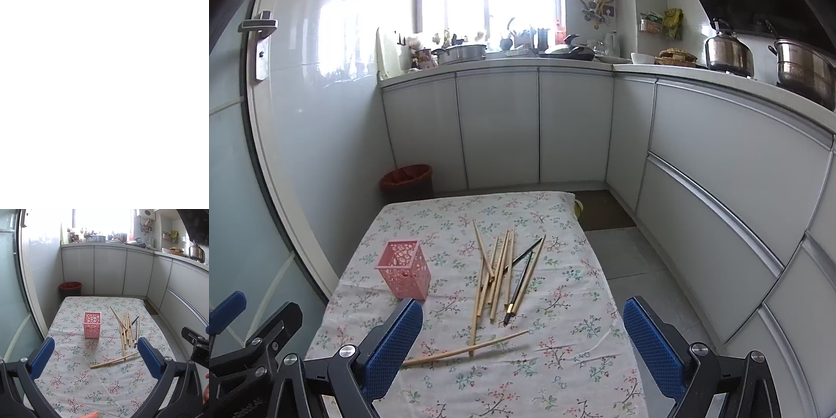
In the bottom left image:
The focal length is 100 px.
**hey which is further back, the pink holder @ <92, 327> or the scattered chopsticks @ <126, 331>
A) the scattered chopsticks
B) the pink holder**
A

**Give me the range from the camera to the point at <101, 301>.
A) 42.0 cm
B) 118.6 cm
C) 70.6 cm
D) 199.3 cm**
C

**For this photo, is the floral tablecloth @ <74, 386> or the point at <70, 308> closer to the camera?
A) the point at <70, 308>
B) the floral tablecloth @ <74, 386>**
B

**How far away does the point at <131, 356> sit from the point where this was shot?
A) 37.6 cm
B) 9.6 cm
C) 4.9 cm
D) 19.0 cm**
A

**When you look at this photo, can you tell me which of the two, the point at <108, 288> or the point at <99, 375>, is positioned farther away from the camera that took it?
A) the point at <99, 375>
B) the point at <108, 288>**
B

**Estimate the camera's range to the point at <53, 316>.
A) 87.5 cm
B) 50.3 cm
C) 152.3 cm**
A

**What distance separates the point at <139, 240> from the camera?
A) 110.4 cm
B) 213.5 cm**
A

